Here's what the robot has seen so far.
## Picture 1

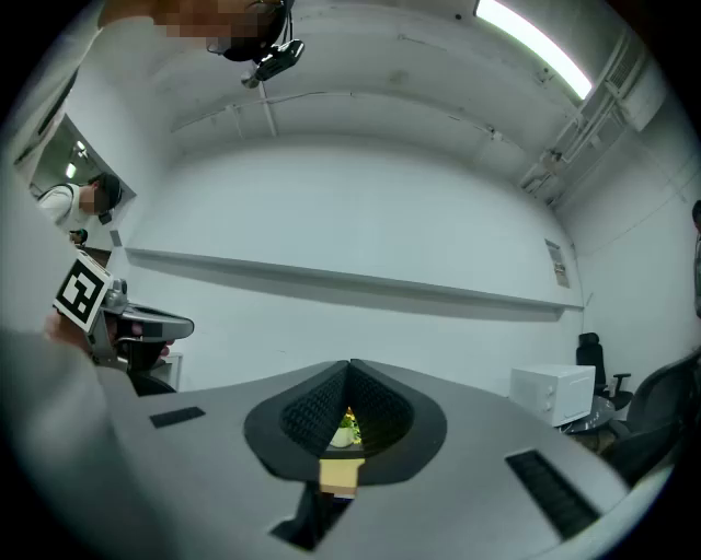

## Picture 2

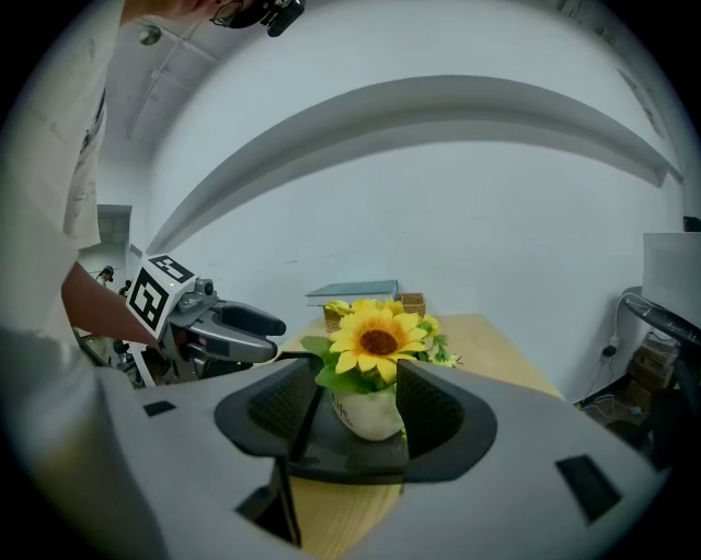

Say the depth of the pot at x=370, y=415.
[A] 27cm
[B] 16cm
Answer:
[B] 16cm
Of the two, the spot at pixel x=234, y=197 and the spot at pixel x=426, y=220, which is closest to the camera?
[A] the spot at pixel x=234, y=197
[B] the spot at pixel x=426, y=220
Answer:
[B] the spot at pixel x=426, y=220
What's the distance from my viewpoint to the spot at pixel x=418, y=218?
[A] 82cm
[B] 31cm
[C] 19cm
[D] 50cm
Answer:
[D] 50cm
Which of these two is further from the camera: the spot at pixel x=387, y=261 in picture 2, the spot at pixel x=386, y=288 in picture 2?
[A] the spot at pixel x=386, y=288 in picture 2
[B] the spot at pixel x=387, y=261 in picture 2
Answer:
[B] the spot at pixel x=387, y=261 in picture 2
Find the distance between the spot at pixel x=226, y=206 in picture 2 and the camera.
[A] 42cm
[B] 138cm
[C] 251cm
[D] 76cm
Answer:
[D] 76cm
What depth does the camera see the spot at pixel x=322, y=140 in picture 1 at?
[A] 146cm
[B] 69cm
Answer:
[A] 146cm
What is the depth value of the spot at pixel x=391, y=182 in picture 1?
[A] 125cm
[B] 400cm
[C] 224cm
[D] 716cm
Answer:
[A] 125cm
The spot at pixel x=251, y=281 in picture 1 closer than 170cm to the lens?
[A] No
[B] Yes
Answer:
[B] Yes
